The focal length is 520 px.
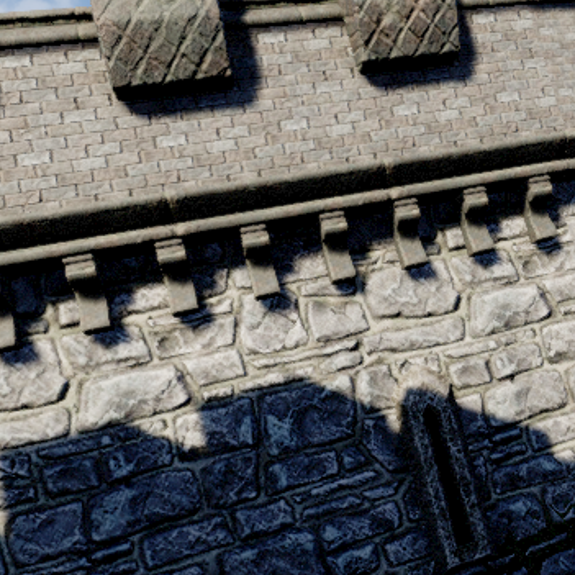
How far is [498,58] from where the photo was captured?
7.32 meters

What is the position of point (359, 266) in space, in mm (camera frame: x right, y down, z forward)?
(993, -260, 6959)

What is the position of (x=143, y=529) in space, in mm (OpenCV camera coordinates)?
(-1612, 2786, 6002)

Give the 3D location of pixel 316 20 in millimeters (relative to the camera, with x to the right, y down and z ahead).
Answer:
(441, -3428, 7171)

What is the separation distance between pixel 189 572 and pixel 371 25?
692 centimetres

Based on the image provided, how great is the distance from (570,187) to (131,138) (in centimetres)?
607

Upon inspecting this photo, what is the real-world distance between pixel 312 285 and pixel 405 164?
1968mm

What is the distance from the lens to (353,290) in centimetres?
687

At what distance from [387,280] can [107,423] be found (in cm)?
386

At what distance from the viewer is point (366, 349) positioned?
6.68m

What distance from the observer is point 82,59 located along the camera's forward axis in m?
6.82

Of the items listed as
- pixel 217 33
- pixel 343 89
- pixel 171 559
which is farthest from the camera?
pixel 343 89

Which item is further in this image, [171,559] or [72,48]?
[72,48]

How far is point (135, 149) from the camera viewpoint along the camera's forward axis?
6.59 metres

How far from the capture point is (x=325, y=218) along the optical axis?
6682 millimetres

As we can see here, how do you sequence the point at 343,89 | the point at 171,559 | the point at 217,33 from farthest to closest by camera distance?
the point at 343,89 → the point at 217,33 → the point at 171,559

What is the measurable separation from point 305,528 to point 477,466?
2348mm

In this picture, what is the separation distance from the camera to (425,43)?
22.6ft

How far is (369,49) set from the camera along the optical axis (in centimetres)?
681

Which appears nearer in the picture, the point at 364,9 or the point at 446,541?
the point at 446,541

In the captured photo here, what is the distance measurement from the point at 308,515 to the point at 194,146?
15.2 feet

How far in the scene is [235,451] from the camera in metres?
6.27
